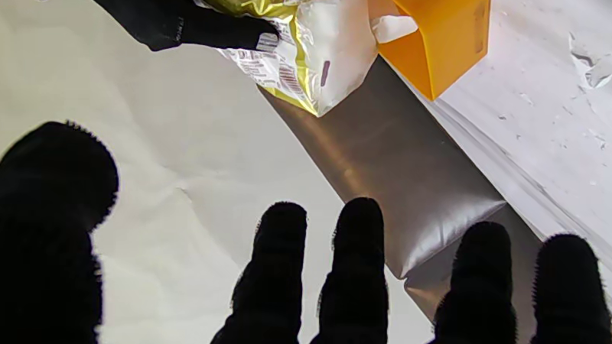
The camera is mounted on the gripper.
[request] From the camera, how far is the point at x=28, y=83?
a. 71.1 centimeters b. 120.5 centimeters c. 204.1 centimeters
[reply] a
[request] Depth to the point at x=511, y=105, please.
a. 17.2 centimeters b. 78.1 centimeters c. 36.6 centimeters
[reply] c
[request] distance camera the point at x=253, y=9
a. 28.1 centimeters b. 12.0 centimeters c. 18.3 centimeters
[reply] a
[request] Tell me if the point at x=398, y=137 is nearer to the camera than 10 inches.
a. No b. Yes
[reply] a
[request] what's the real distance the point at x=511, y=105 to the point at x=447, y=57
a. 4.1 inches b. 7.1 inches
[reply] a
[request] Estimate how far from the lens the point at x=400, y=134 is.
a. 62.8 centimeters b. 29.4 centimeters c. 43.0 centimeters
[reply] a
